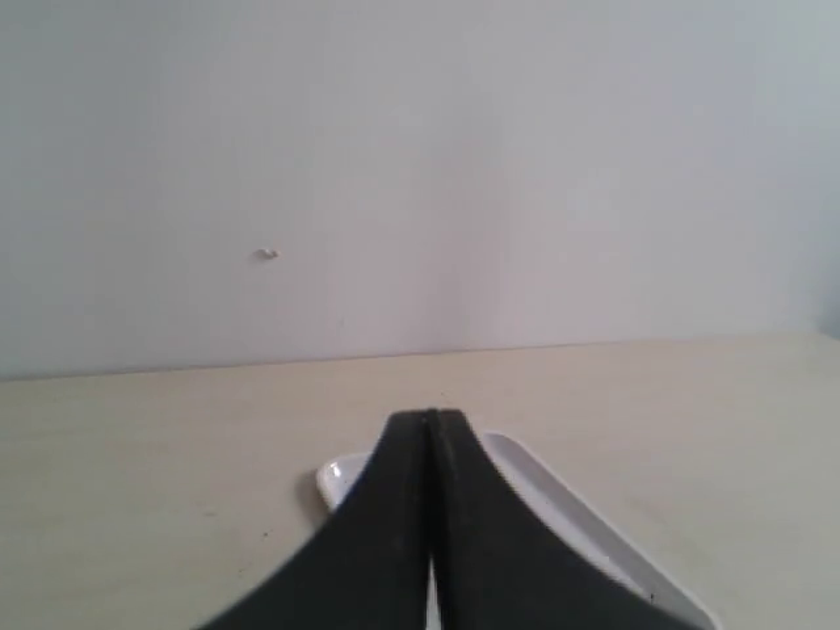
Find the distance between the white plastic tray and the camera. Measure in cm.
I'd estimate 52.9 centimeters.
